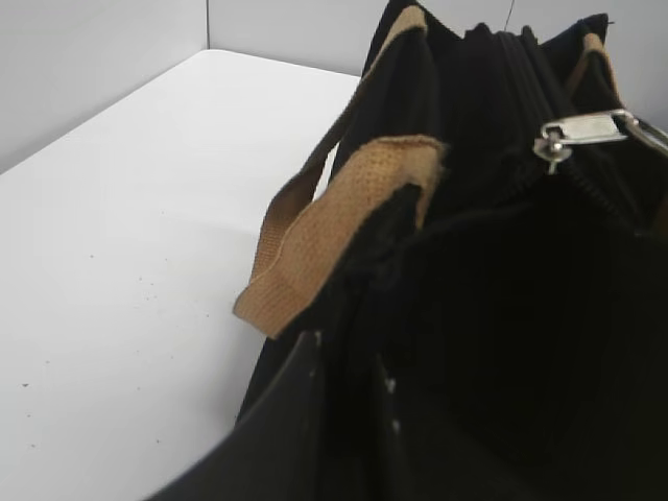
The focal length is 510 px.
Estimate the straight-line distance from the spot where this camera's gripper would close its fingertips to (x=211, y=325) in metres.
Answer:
0.15

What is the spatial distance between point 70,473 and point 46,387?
4.2 centimetres

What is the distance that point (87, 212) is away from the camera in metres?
0.31

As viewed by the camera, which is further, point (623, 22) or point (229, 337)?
point (623, 22)

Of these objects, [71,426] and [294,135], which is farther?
[294,135]

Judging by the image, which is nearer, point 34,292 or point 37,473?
point 37,473

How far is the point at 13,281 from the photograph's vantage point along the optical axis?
0.848 ft

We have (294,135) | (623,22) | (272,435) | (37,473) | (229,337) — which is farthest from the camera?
(623,22)

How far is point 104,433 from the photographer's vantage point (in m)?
0.20

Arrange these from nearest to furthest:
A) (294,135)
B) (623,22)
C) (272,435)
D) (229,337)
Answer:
(272,435), (229,337), (294,135), (623,22)

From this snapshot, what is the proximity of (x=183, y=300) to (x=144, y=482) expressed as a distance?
0.316 feet

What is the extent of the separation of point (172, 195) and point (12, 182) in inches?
3.84

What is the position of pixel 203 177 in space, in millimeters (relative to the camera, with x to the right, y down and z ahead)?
(-96, -41, 366)

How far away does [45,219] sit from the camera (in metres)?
0.30

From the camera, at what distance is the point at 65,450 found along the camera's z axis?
194mm

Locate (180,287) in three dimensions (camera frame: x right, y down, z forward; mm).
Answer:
(-84, 27, 273)

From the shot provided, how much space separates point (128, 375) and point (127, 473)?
0.04 m

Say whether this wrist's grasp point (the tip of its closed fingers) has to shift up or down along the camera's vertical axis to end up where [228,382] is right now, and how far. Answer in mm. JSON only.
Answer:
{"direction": "down", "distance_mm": 33}

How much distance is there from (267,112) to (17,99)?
0.20m

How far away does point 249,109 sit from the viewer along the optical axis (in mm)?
473

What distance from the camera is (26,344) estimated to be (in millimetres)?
229

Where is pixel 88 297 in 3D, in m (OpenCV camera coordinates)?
(-0.124, 0.031, 0.257)

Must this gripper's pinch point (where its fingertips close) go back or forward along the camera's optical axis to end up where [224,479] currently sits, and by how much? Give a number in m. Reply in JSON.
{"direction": "back", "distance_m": 0.061}

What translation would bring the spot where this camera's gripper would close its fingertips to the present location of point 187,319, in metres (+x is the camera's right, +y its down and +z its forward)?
(-0.077, 0.009, 0.135)

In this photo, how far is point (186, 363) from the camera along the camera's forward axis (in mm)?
235

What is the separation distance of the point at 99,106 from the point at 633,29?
1.943 ft

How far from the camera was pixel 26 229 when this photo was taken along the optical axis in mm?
292
